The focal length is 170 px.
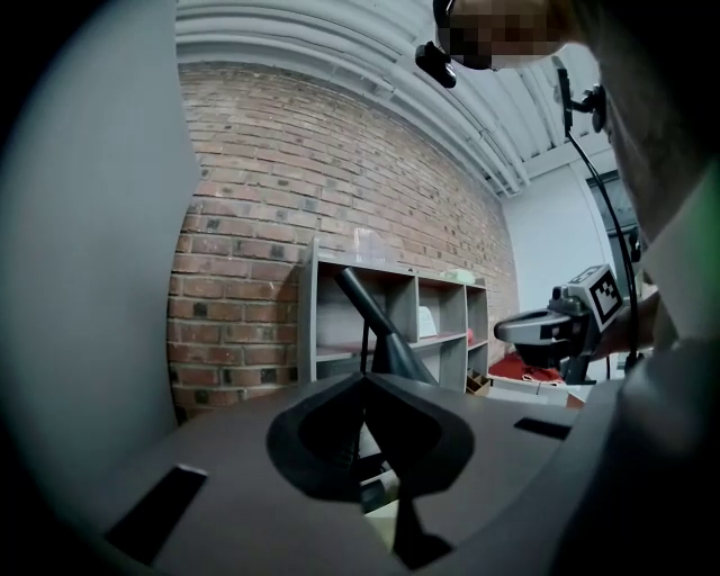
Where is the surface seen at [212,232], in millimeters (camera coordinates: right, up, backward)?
(-414, 159, -376)

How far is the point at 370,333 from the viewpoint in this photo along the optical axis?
0.566 metres

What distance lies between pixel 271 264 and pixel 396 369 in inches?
16.53

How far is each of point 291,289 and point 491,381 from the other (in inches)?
48.41

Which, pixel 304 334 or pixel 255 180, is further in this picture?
pixel 255 180

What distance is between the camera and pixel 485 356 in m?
0.735

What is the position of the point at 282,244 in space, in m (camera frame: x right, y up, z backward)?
(-0.227, 0.132, -0.472)

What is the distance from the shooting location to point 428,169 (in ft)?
3.015

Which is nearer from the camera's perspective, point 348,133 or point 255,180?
point 255,180

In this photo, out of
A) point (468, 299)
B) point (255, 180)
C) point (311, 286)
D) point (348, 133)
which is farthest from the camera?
point (468, 299)

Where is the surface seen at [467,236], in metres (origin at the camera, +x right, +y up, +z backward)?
(0.740, 0.358, -1.025)

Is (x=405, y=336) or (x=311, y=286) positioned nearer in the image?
(x=311, y=286)

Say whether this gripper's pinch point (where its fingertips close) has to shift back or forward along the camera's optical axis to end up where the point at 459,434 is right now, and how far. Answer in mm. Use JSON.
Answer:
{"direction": "back", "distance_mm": 70}

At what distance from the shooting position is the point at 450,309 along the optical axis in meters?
0.705

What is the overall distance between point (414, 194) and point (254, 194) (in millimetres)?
738

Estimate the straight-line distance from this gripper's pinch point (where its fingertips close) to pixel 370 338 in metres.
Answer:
0.470

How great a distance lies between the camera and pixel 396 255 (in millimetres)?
677

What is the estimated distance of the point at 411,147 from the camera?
879 mm

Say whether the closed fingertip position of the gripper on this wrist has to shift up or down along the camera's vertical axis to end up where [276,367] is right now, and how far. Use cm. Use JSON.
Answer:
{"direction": "down", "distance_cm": 16.6}

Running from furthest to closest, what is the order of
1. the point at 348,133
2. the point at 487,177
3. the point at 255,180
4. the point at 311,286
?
1. the point at 487,177
2. the point at 348,133
3. the point at 255,180
4. the point at 311,286

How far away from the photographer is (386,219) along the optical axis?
67.7 cm

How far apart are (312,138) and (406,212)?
528 mm

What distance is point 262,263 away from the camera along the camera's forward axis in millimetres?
440

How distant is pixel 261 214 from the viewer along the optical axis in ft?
1.472

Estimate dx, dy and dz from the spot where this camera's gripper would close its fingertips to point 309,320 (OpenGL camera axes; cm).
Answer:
(-11.1, -1.2, -23.3)

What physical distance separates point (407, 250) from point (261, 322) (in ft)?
2.021

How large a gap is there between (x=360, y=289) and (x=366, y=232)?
0.648 ft
